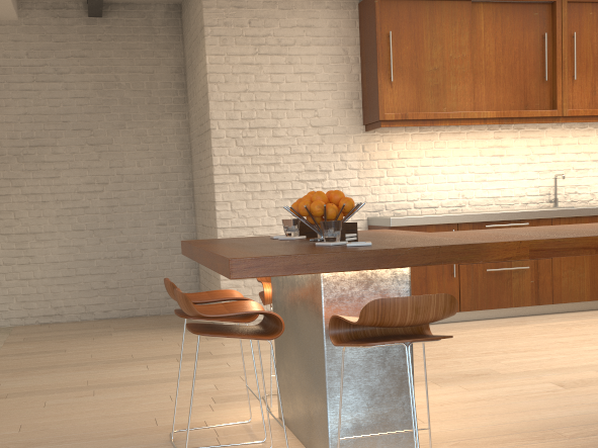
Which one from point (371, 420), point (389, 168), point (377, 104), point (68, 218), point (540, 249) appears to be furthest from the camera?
point (68, 218)

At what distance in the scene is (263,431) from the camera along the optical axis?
13.8 ft

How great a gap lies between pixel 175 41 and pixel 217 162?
1.99 meters

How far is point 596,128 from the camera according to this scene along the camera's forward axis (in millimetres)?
8289

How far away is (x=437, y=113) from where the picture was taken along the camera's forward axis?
7442 millimetres

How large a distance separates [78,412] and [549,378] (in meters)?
2.69

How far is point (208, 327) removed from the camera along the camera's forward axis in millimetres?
3574

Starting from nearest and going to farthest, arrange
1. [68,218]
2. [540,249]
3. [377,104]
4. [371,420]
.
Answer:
[540,249] → [371,420] → [377,104] → [68,218]

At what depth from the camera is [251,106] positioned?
7.55 m

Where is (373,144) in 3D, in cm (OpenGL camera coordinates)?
(66, 69, -780)

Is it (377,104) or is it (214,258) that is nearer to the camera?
(214,258)

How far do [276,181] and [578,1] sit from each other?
3.01 m

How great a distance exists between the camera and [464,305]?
24.2 feet

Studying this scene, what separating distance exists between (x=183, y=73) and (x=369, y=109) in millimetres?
2282

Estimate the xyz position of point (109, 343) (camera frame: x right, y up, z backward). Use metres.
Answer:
(-1.55, -0.98, -7.24)

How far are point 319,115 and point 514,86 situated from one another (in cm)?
170

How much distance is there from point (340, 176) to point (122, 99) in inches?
97.3

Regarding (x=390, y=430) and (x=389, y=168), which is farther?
(x=389, y=168)

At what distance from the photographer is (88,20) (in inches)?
345

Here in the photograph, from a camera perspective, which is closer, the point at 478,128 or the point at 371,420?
the point at 371,420

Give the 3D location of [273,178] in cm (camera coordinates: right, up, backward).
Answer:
(-21, 38, -760)

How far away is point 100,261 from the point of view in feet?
28.9

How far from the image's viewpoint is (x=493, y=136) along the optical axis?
8.05 metres
